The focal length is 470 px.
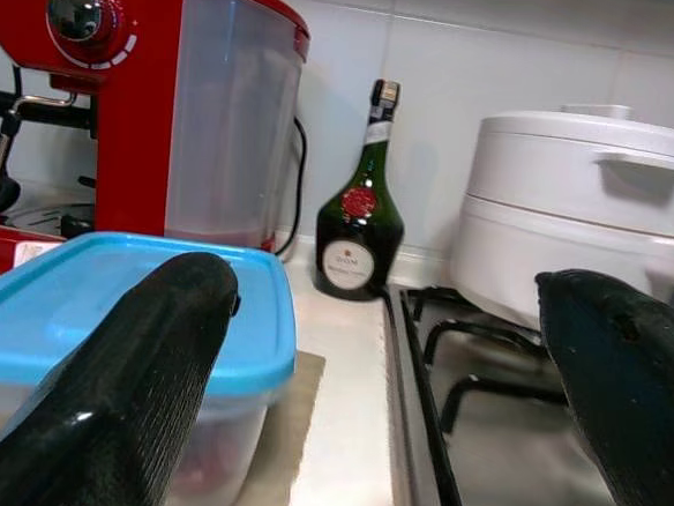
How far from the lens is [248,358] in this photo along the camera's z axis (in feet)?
0.558

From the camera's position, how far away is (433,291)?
50.7cm

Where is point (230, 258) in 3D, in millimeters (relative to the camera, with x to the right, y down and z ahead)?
(-69, 3, 305)

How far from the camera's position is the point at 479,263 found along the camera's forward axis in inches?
15.63

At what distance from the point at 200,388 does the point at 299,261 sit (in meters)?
0.505

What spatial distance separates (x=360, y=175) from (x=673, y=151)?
28.0 cm

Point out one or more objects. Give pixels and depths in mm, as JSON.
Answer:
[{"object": "container", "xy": [72, 291], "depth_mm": 206}]

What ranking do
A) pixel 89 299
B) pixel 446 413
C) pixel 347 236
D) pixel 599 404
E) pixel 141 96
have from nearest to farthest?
pixel 599 404
pixel 89 299
pixel 446 413
pixel 141 96
pixel 347 236

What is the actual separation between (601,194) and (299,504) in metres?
0.287

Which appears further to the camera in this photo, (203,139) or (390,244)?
(390,244)

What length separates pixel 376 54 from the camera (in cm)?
55.7

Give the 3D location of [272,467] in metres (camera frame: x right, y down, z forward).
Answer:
(-0.031, 0.104, 0.230)

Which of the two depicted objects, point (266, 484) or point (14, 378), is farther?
point (266, 484)

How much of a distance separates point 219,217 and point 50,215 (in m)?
0.212

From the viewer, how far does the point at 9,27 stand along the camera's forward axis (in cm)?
36.6

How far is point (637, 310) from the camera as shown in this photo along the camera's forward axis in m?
0.071

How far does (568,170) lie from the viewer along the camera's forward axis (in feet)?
1.117

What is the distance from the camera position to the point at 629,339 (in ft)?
0.231
